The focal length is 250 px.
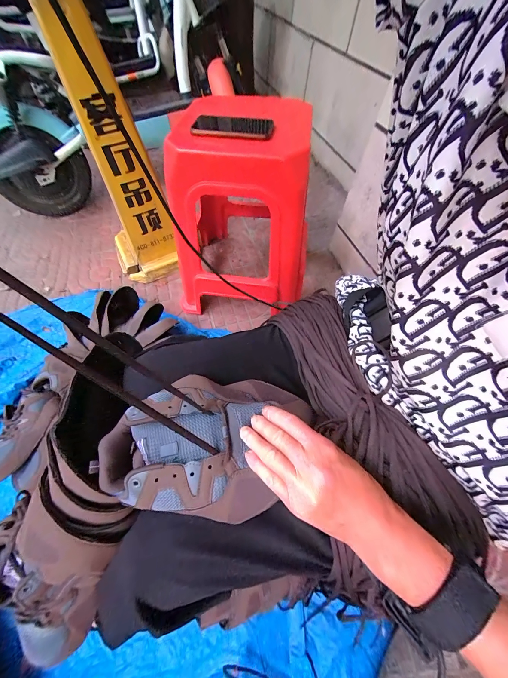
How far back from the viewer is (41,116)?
83.4 cm

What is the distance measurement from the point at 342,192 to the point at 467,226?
1.244 meters

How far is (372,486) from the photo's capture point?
0.222 metres

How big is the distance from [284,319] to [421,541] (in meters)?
0.282

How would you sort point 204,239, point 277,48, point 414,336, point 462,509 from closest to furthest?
1. point 414,336
2. point 462,509
3. point 204,239
4. point 277,48

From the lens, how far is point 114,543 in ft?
0.933

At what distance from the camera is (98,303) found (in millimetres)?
651

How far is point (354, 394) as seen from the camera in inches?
11.38

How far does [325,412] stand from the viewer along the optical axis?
12.67 inches

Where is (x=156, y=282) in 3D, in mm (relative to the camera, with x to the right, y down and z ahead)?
(-368, -217, 911)

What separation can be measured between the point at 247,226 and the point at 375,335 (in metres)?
0.905

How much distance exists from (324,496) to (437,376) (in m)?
0.122

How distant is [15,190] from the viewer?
904 millimetres

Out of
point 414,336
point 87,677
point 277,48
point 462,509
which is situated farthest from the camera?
point 277,48

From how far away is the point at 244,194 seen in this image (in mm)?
513

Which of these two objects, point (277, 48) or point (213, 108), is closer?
point (213, 108)

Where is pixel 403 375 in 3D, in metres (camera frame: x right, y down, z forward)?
(0.113, 0.027, 0.201)

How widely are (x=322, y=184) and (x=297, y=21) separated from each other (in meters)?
1.012

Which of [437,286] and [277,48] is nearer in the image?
[437,286]

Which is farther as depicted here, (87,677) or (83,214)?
(83,214)

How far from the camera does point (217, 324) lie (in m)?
0.834

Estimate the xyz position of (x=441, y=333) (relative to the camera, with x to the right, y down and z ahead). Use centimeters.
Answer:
(12.6, -0.5, 17.7)

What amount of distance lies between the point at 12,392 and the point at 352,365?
33.42 inches
